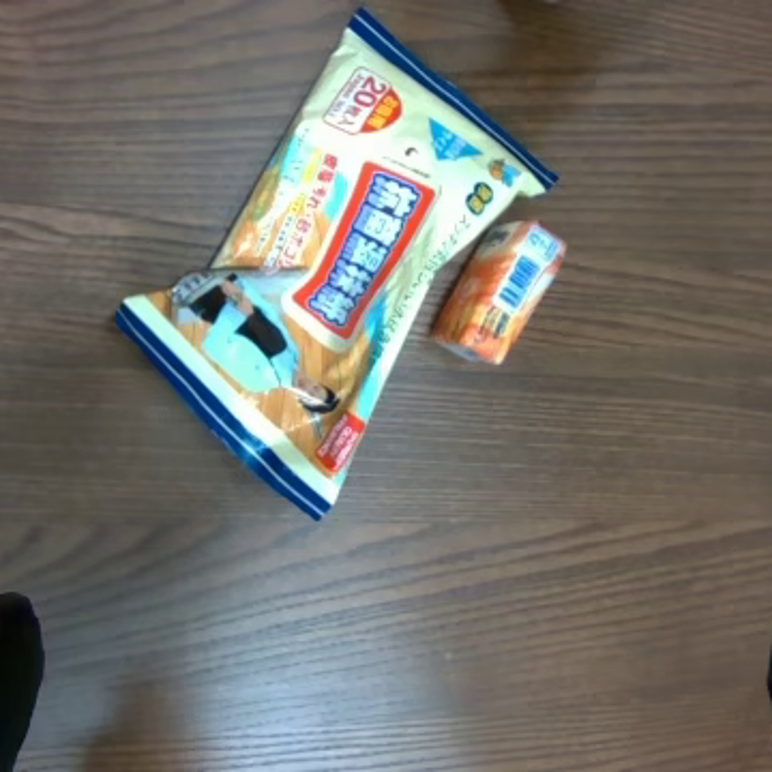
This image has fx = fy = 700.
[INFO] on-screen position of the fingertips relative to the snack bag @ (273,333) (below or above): Below.
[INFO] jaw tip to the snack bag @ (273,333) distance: 253mm.
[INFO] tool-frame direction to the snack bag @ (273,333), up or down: Down.
